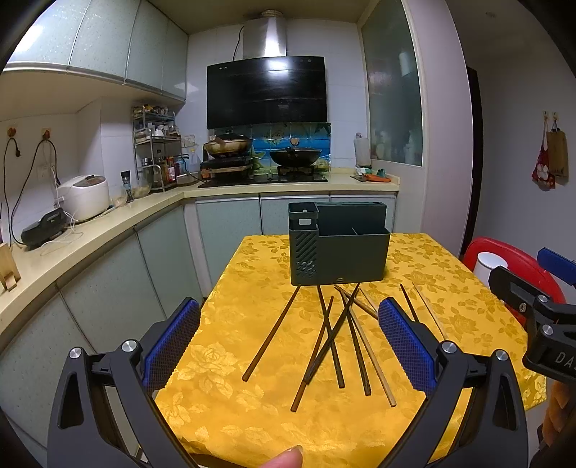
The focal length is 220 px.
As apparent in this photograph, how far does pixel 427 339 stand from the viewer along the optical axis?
0.070 meters

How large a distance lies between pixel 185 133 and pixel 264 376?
5.842ft

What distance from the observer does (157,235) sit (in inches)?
35.27

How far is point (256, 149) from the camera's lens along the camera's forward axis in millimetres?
1559

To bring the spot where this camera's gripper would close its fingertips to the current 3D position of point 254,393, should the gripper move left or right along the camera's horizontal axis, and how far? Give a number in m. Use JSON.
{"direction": "left", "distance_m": 0.043}

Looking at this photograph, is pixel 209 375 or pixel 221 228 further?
pixel 221 228

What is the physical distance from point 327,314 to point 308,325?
4.3cm

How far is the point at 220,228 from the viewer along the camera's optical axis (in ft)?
3.951

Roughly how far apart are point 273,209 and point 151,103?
46.11 inches

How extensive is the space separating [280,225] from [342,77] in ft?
4.112

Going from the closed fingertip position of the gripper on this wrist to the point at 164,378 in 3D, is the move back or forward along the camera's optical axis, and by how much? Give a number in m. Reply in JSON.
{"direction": "back", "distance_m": 0.064}

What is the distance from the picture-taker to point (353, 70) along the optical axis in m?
1.293

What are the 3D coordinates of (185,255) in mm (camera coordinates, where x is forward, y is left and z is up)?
(1183, 589, -96)

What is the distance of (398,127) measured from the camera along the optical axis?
101.1 cm

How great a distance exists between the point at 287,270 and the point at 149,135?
123.4 cm

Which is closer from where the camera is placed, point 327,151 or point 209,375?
point 209,375

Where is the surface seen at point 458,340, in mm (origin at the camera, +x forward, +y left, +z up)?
(267, -293, -174)

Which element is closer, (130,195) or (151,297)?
(151,297)

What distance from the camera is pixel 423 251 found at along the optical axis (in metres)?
0.586

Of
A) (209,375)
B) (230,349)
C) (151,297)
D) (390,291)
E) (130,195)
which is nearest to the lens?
(209,375)

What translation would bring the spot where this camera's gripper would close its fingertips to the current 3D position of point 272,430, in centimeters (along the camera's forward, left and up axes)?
(5.5, 1.7, -18.6)

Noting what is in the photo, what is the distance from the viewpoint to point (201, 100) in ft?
4.567

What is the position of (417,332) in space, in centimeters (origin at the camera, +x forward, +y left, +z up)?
(7.5, -5.4, -3.9)

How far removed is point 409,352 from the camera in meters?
0.072

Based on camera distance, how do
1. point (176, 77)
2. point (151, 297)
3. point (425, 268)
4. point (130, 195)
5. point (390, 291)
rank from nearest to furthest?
point (390, 291)
point (425, 268)
point (151, 297)
point (130, 195)
point (176, 77)

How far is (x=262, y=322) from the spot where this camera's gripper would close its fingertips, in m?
0.268

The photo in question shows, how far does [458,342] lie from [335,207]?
0.360 m
